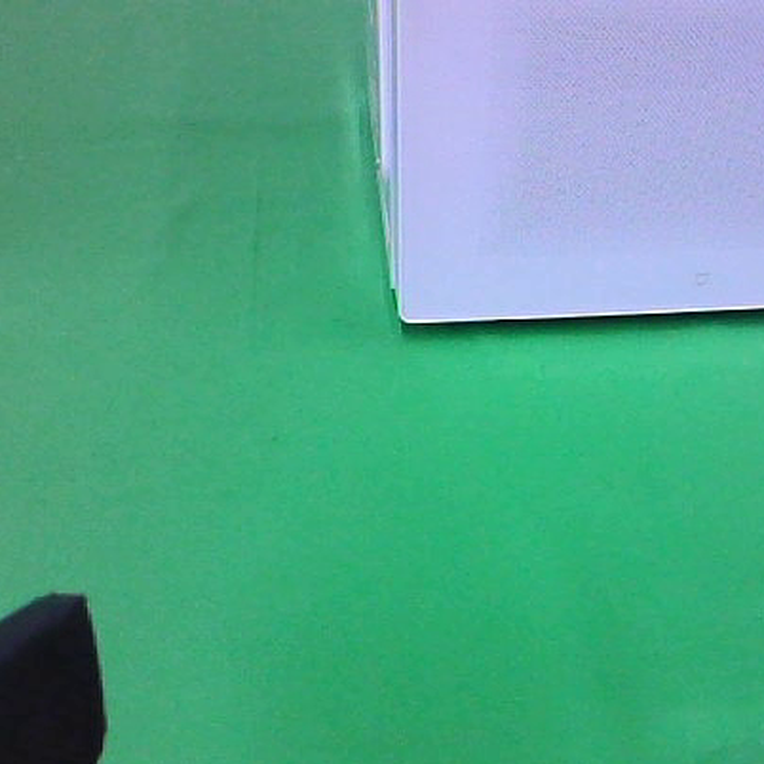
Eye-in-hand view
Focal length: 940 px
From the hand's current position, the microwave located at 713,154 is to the right.
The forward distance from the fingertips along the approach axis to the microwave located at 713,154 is 16 in.
